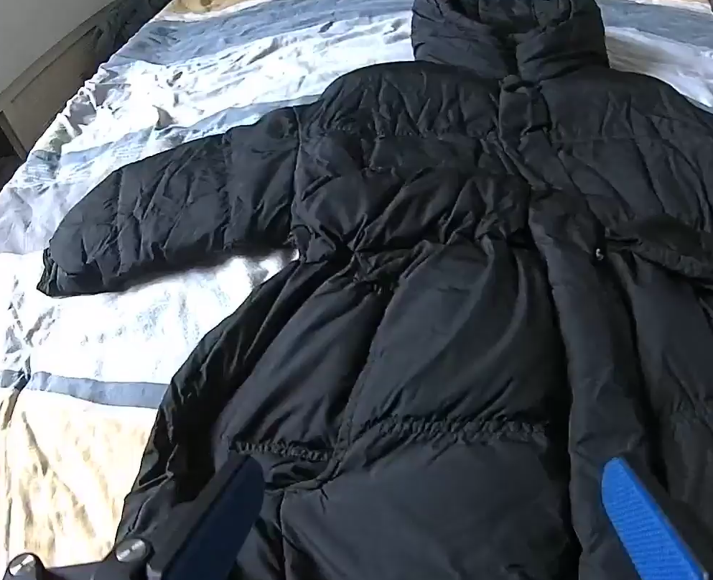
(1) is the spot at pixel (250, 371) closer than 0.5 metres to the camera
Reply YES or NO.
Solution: YES
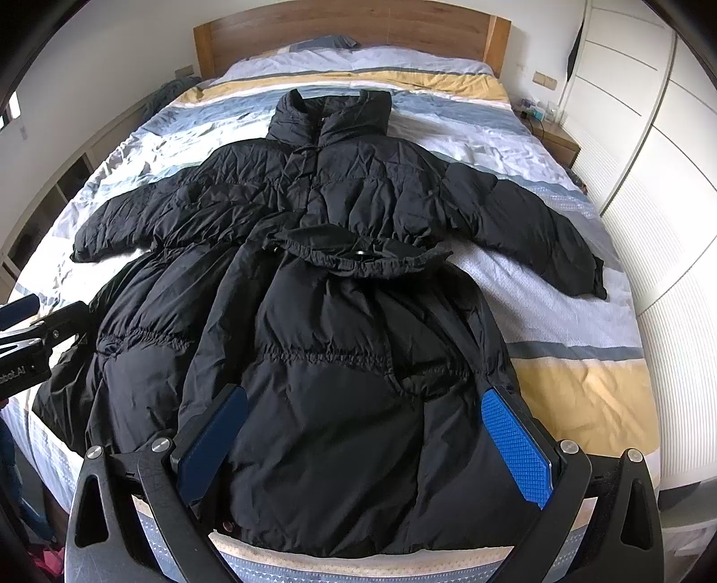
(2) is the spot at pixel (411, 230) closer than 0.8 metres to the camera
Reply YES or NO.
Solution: YES
